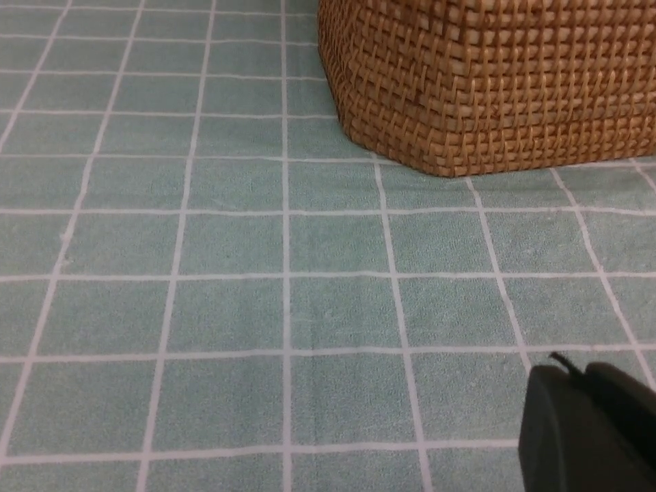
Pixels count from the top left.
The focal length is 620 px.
Operator: What depth would a depth sensor at the camera report for pixel x=259, y=380, in inches? Roughly is fine. Number only.
Robot: 9
Operator: How far is pixel x=225, y=261 from where the picture was taken, in inches? Roughly is fine. Number only.
Robot: 11
Operator: How far back from the lens is the basket located at x=542, y=82, in inches? Roughly is fine. Number only.
Robot: 11
Operator: Give the 3D distance separating pixel x=225, y=261 and the basket located at x=542, y=82. (Unit: inches) Roughly is fine. Number only.
Robot: 7
Operator: What distance is pixel x=463, y=76 from the camera at, in inches? Roughly is fine. Number only.
Robot: 11
Operator: Camera-wise, pixel x=510, y=288 or pixel x=20, y=460, which is closer?
Robot: pixel x=20, y=460
Operator: How much distance separates the camera from pixel x=334, y=412, in inches? Roughly is fine. Number only.
Robot: 9
Operator: How far does the camera sit from pixel x=151, y=82, in inches? Roughly is fine. Number only.
Robot: 14
